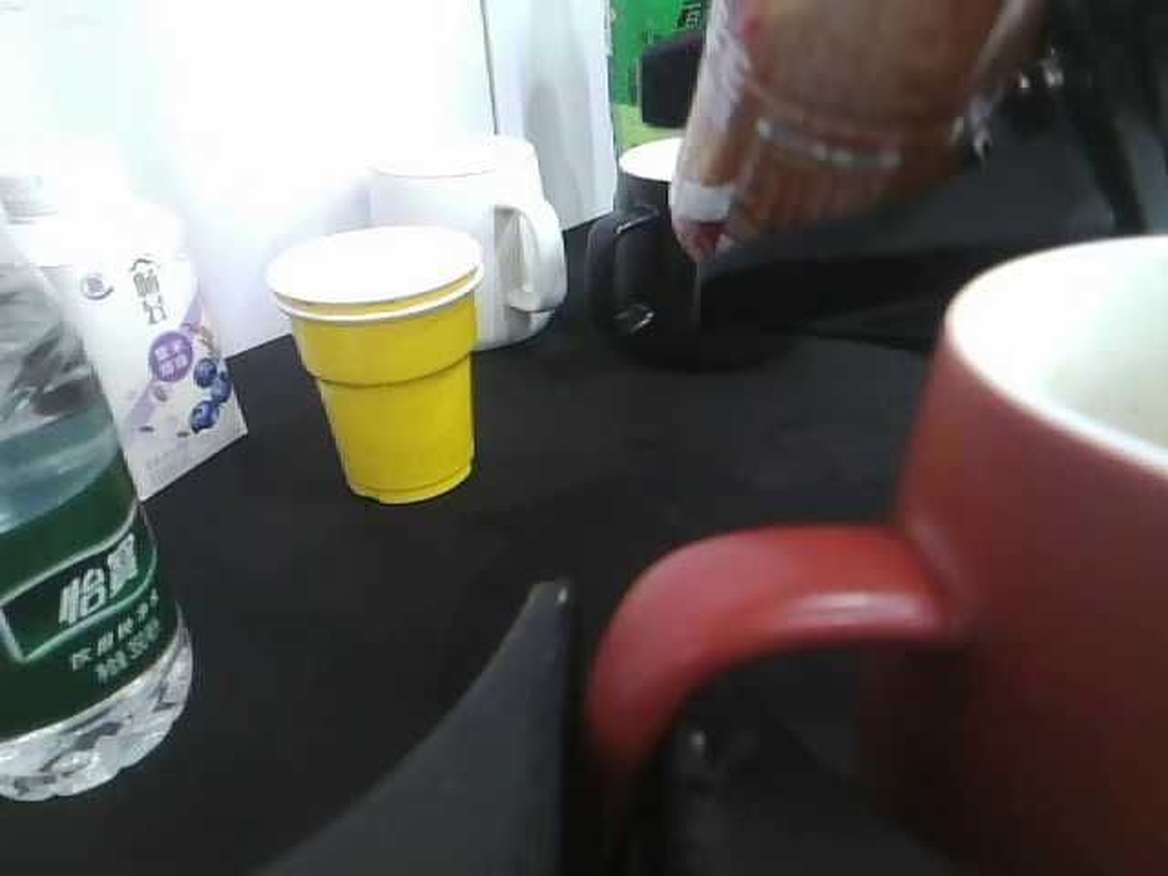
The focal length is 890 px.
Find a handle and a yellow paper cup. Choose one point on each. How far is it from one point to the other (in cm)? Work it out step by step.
Handle: pixel (606, 236), depth ≈ 37.9 cm
Yellow paper cup: pixel (378, 300), depth ≈ 28.1 cm
Difference across the image ≈ 8.3 cm
Depth difference = 37.9 − 28.1 = 9.8 cm
Distance = √(difference across the image² + depth difference²) = √(8.3² + 9.8²) = 12.8 cm
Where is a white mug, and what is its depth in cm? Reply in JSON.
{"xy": [471, 183], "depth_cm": 41.0}
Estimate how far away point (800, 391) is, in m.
0.38
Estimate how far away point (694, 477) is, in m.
0.32
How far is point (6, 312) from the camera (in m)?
0.19
